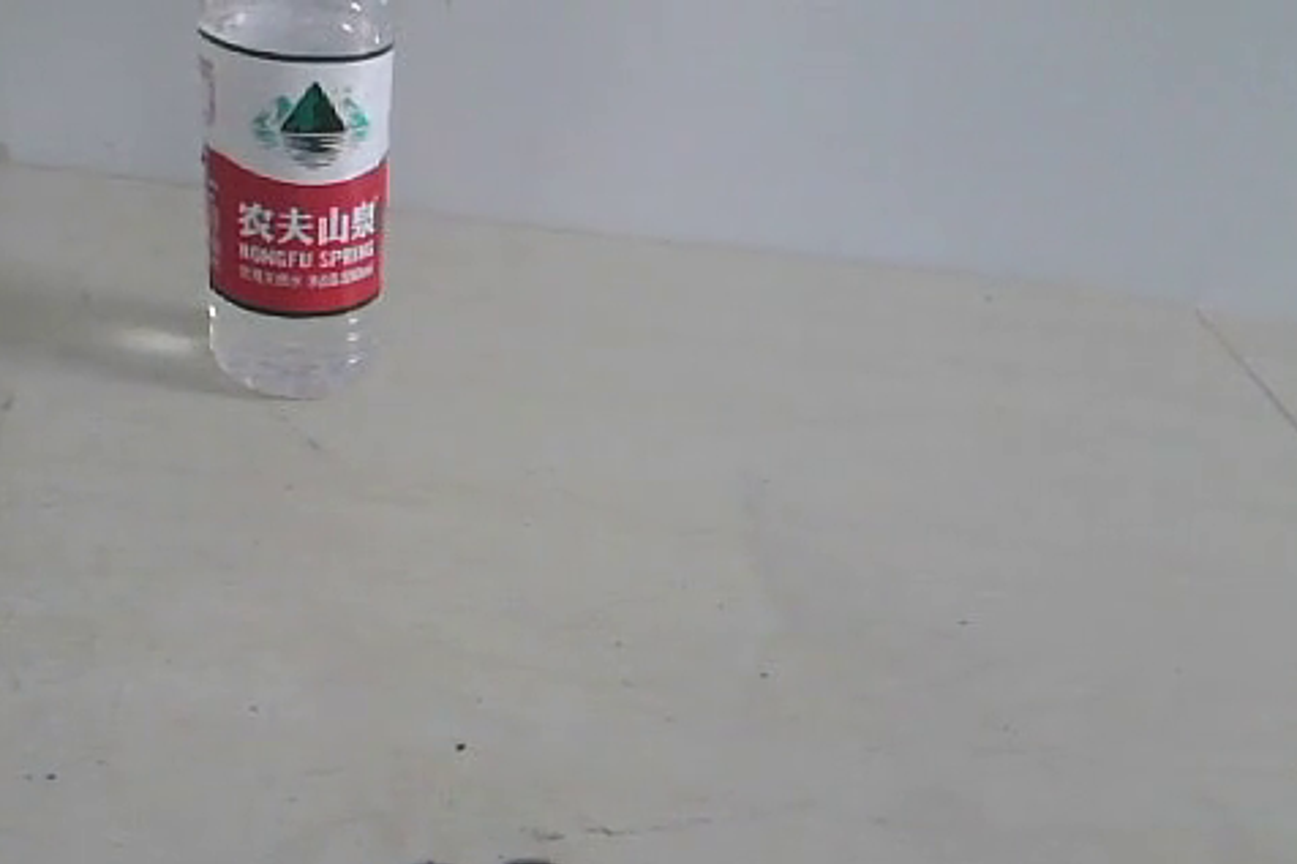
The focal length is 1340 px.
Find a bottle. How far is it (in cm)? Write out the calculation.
Position in the image: (295, 69)
Edge pixels: (208, 198), (385, 198)
Size in pixels = 385 - 208 = 177 px
True size: about 6.0 cm
Depth = focal length * true size / size in pixels = 1340 * 6.0 / 177 = 45.4 cm
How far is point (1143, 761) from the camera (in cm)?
39.3
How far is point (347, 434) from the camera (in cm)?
48.8
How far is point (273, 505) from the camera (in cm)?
44.8
